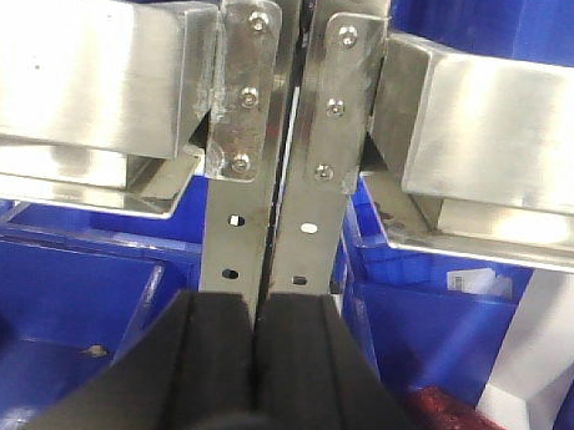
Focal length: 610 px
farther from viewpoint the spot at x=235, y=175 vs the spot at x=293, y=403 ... the spot at x=235, y=175
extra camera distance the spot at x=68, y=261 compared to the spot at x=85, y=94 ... 67.8 cm
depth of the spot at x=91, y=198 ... 31.4 cm
